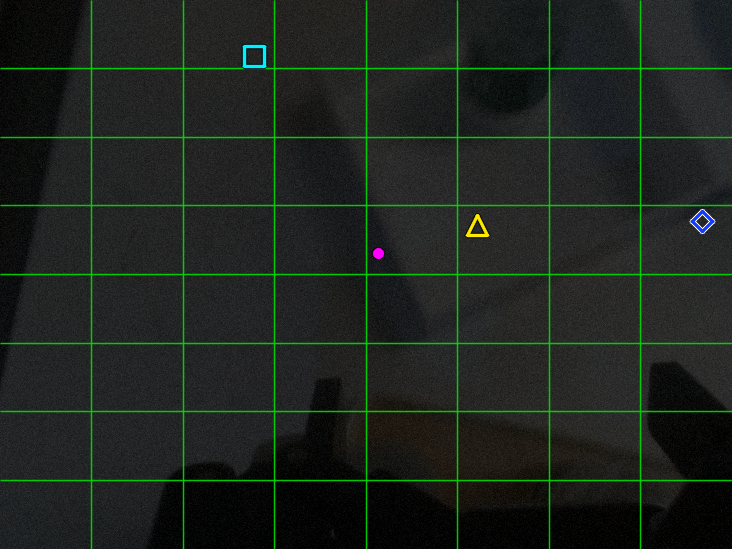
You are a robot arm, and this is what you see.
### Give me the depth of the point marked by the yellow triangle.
50 centimetres from the camera.

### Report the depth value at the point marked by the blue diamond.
About 48 centimetres.

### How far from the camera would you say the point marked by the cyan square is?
Maybe 54 centimetres.

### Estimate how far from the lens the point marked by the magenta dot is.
50 centimetres, roughly.

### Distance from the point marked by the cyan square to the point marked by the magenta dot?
Roughly 19 centimetres.

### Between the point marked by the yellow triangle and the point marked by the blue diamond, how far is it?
It comes to 15 centimetres.

